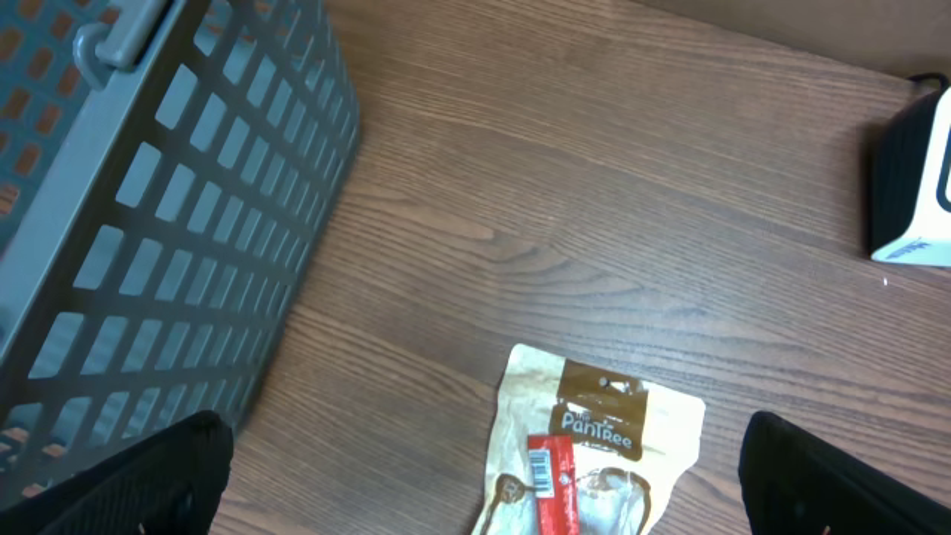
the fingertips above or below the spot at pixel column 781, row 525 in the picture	above
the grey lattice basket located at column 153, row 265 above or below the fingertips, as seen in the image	above
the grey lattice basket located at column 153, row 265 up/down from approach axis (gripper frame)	down by 21 mm
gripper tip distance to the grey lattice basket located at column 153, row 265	192 mm
